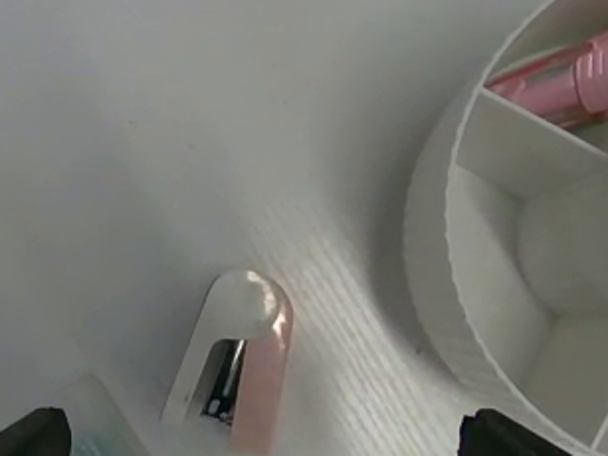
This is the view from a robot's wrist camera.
> Compute the depth of the spot at pixel x=563, y=74 in camera coordinates. Give it in meters. Leave out the unit.
0.255
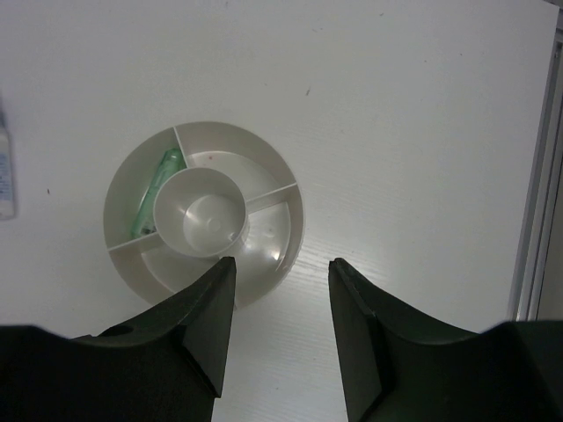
> Compute the depth of the spot at pixel x=459, y=183 in camera coordinates. Give it in meters. Leave out the unit.
0.381
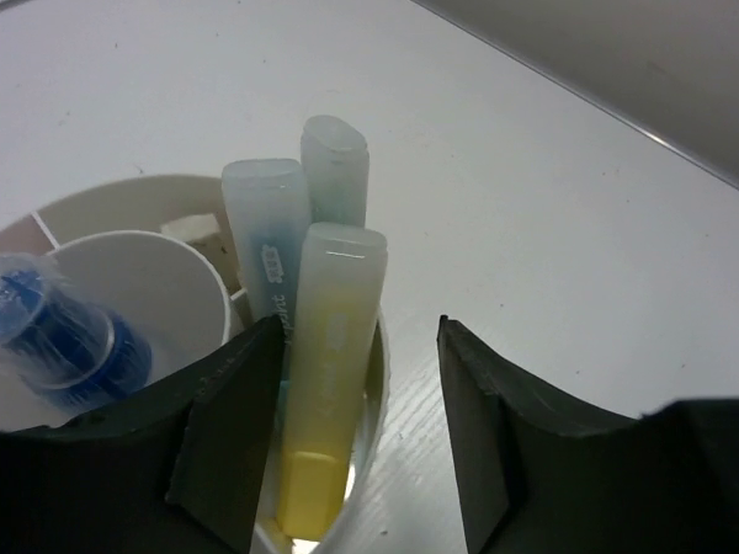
> Compute the depth of the spot at pixel x=340, y=544 in camera coordinates. Give it in meters. Leave out the unit.
0.203
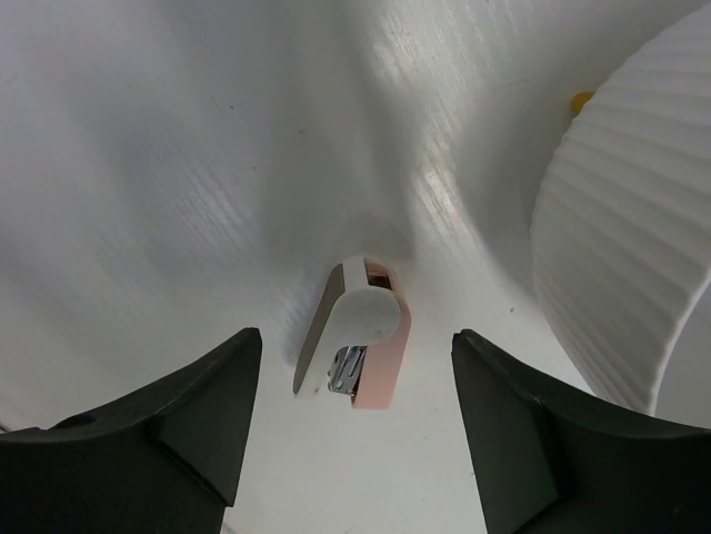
> Compute the depth of the spot at pixel x=663, y=225 in camera coordinates. Give it in meters. Leave out the unit.
0.092
